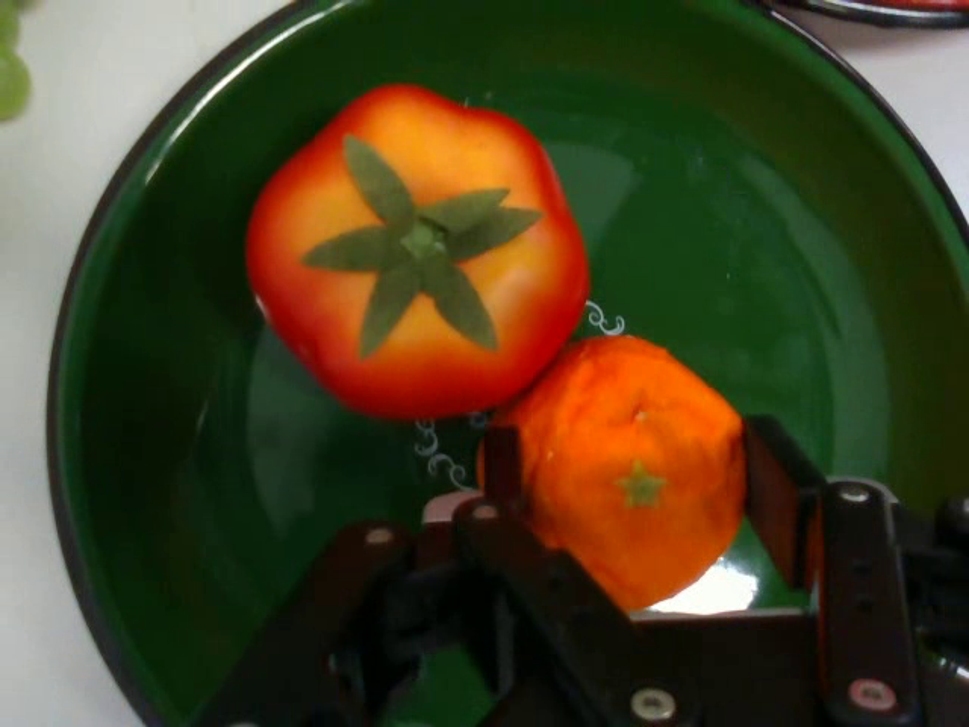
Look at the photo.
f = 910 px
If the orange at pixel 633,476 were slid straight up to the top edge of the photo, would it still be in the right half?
Yes.
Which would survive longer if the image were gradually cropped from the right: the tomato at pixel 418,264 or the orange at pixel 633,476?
The tomato.
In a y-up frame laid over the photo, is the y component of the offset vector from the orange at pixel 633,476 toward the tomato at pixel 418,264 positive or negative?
Positive.
